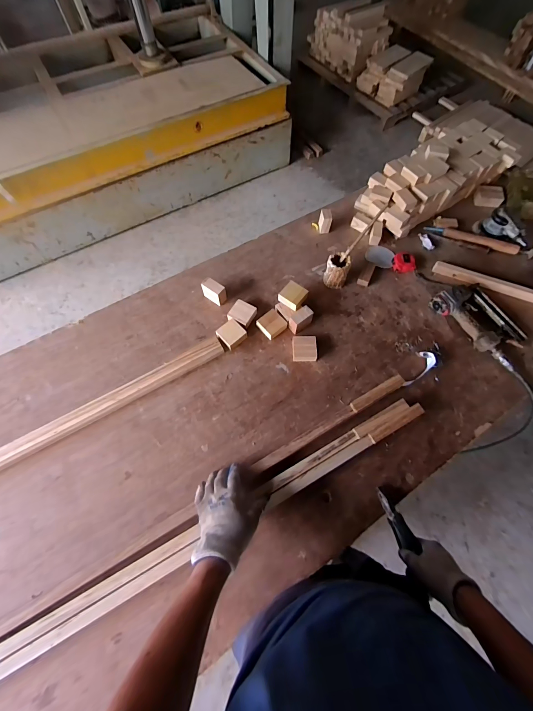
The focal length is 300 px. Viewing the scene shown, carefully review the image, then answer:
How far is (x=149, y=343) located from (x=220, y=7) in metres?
2.382

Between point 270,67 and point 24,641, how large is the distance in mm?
2452

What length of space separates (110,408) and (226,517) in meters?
0.392

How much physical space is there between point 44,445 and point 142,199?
157.3 centimetres

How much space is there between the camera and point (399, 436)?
2.318 ft

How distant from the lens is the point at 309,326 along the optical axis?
0.835 m

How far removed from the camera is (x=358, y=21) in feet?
6.095

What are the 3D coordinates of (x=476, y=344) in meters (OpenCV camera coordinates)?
(0.559, -0.031, 0.774)

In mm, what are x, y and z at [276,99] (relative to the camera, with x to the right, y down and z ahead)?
(60, -1491, 1657)

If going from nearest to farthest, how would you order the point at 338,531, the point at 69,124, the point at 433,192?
1. the point at 338,531
2. the point at 433,192
3. the point at 69,124

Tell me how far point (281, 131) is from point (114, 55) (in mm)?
1220

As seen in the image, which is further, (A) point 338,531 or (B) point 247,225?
(B) point 247,225

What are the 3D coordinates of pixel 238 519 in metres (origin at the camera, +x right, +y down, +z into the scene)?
(-0.050, 0.298, 0.554)

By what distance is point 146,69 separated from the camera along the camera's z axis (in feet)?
5.366

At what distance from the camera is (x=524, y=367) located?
75.2cm

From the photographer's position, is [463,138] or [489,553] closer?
[463,138]

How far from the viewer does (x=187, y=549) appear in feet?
1.969

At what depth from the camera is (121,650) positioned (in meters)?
0.570

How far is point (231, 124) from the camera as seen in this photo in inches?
64.79

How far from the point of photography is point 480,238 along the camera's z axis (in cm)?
88.1

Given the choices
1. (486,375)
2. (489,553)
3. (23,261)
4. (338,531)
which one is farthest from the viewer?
(23,261)

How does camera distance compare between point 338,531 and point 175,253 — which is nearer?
point 338,531

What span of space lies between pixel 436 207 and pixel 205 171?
1.423 m
